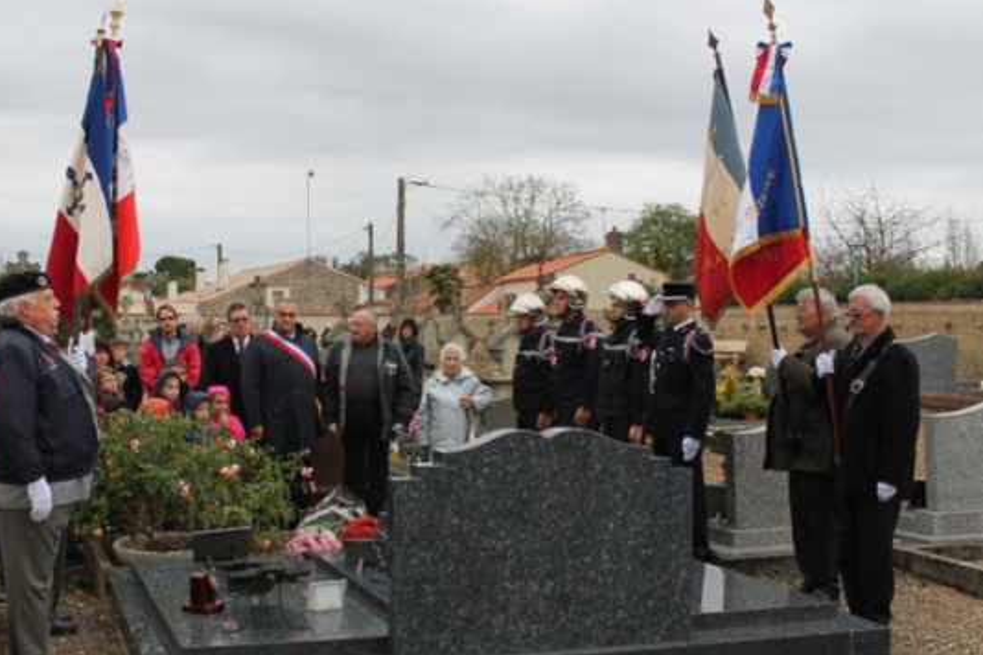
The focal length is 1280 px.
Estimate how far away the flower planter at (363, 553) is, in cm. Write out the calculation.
Opposite edges: (342, 550), (383, 550)
True size ≈ 24.0 cm
Apparent size = 383 − 342 = 41 px
Distance from the camera = focal length × true size / apparent size = 1280 × 24.0 / 41 = 749.3 cm
